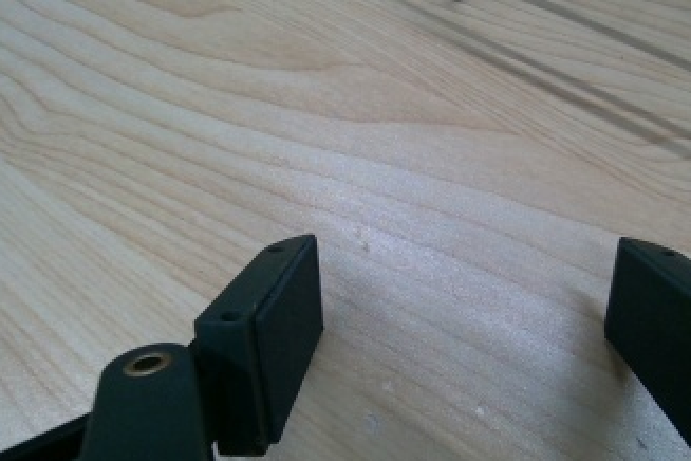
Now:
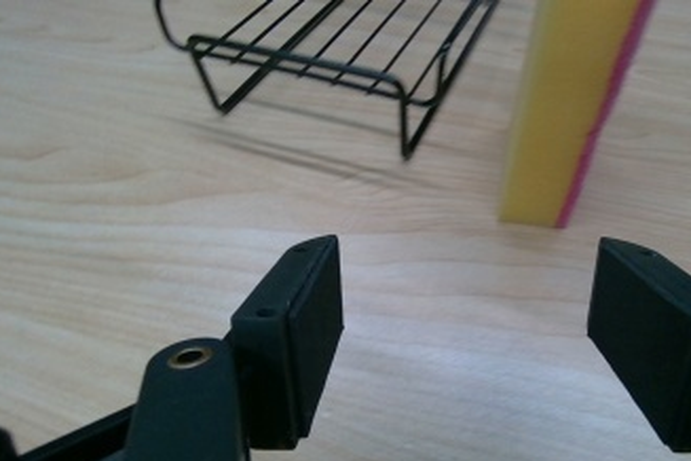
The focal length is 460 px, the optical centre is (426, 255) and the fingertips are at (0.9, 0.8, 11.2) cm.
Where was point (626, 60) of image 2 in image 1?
out of view
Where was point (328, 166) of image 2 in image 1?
[620, 114]
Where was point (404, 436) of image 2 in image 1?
out of view
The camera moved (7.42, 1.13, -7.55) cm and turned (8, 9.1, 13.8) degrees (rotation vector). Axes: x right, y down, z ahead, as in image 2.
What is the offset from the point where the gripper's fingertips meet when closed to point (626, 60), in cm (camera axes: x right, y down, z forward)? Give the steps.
In image 1: out of view, so can't triangulate
Estimated depth ≈ 13.5 cm
Right of the camera = (x - centre x) * depth / focal length = (626 - 426) * 13.5 / 460 = 5.9 cm
Down from the camera = (y - centre y) * depth / focal length = (60 - 255) * 13.5 / 460 = -5.7 cm
Offset = (right, down, depth) - fingertips = (5.9, -5.7, 13.5) - (0.9, 0.8, 11.2) = (5.0, -6.5, 2.3) cm
Between the fingers? no
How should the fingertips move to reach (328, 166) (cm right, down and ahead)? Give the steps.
In image 1: (620, 114)
Lens distortion: small
Corrected for the turn = (620, 114) rotated by (-8, -9.1, -13.8) degrees = (506, 156)
Shift in x = 506 - 328 = 178 px
Pixels from centre = 506 - 426 = 80 px
Depth = (focal length * move right - pixels from centre * move ahead) / shift = (460 * 7.42 - 80 * (-7.55)) / 178 = (3413.2 - (-604)) / 178 = 4017.2 / 178 = 22.6 cm
Right of the camera = (x - centre x) * depth / focal length = (328 - 426) * 22.6 / 460 = -4.8 cm
Down from the camera = (y - centre y) * depth / focal length = (166 - 255) * 22.6 / 460 = -4.4 cm
Offset = (right, down, depth) - fingertips = (-4.8, -4.4, 22.6) - (0.9, 0.8, 11.2) = (-5.7, -5.2, 11.4) cm
Between the fingers? no
